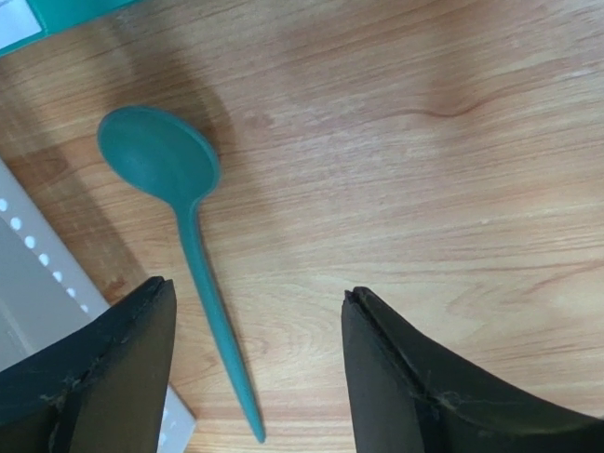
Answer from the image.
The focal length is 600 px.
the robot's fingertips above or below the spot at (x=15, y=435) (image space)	above
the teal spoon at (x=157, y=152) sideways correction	3.3 centimeters left
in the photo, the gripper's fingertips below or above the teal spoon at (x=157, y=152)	below
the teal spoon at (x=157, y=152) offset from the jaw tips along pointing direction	6.1 centimeters
